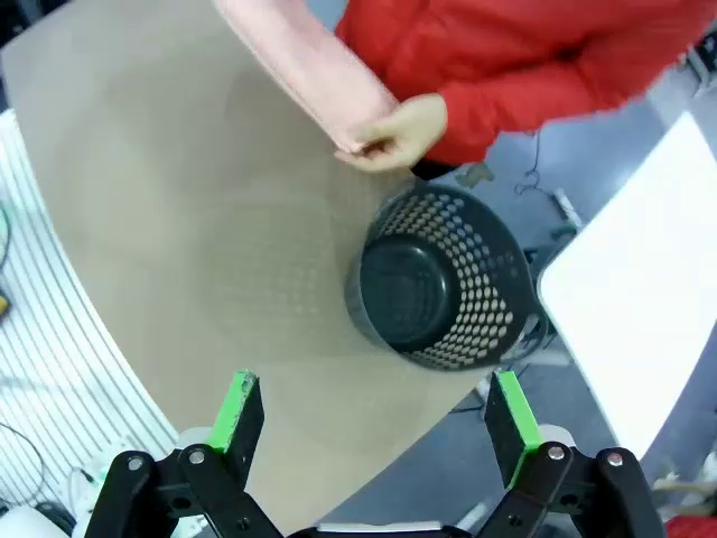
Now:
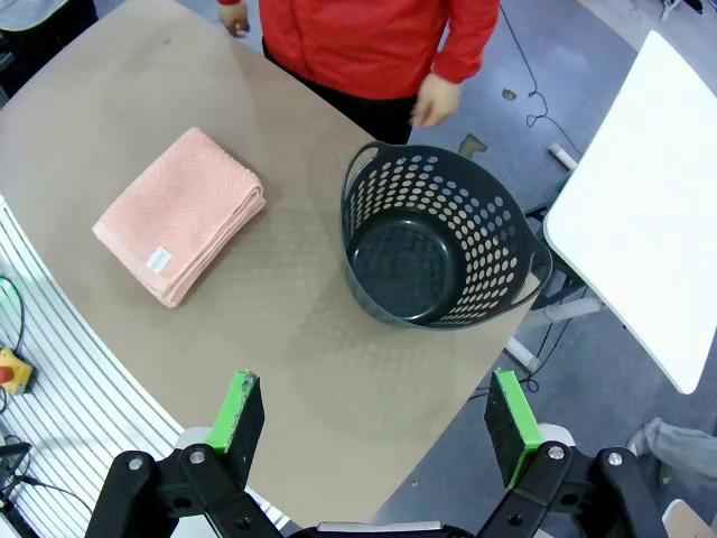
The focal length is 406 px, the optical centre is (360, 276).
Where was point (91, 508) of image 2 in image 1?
[41, 454]
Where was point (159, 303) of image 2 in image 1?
[156, 274]
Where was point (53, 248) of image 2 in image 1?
[56, 189]
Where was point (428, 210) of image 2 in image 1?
[437, 243]
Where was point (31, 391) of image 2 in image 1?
[2, 326]
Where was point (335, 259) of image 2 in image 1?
[336, 267]
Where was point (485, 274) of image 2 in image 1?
[478, 319]
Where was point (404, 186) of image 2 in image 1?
[423, 217]
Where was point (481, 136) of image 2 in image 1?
[490, 165]
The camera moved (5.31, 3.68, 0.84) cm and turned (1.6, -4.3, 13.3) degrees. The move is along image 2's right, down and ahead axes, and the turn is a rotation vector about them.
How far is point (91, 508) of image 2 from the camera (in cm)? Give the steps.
Match in image 1: (41, 454)
Lens distortion: too large to triangulate
Estimated depth ~ 62.0 cm
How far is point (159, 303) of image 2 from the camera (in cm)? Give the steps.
Match in image 1: (156, 274)
Lens distortion: too large to triangulate
Estimated depth ~ 61.3 cm
